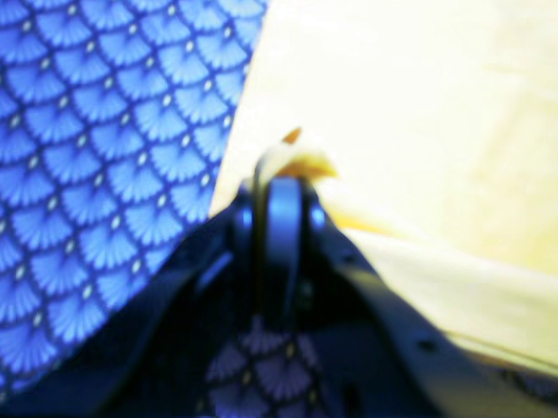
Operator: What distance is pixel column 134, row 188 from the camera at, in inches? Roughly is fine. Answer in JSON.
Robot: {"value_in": 9}
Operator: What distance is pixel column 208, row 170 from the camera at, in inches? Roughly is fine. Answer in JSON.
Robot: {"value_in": 9}
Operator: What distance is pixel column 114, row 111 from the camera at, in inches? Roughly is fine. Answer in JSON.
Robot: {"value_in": 9}
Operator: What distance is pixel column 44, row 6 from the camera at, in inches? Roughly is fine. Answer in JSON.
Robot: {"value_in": 9}
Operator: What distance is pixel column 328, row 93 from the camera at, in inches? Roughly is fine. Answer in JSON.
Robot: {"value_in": 10}
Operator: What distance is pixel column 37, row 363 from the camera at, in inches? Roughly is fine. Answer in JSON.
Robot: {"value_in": 7}
